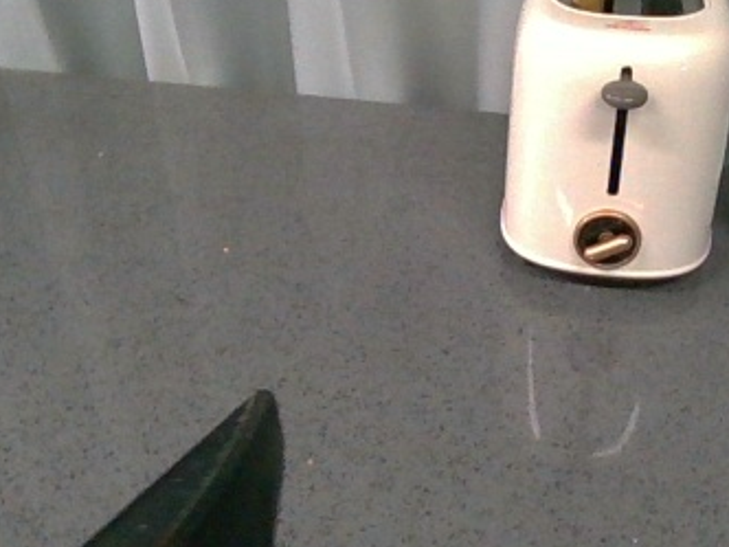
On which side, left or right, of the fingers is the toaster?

Should be right.

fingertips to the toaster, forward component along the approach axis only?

About 35.3 centimetres along the axis.

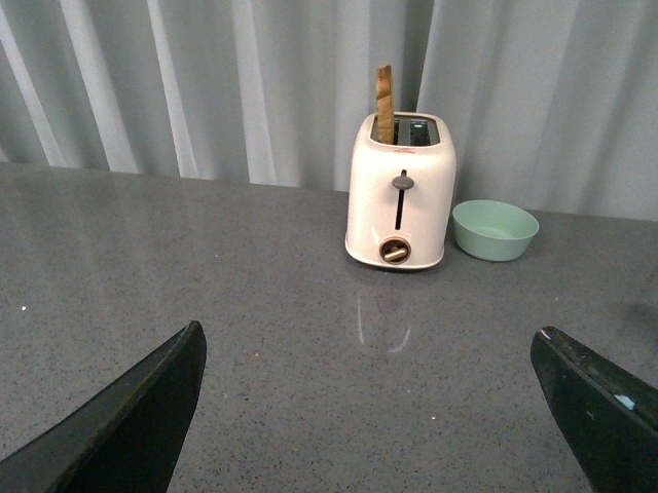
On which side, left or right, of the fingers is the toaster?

Should be right.

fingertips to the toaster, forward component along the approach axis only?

About 35.8 centimetres along the axis.

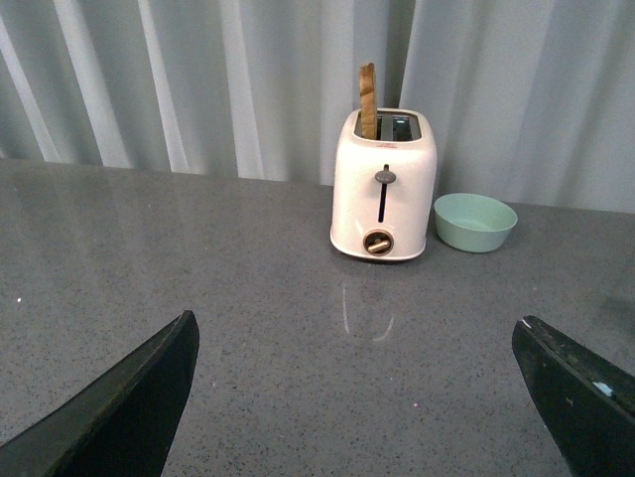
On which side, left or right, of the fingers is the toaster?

Should be right.

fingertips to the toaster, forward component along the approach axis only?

About 34.8 centimetres along the axis.

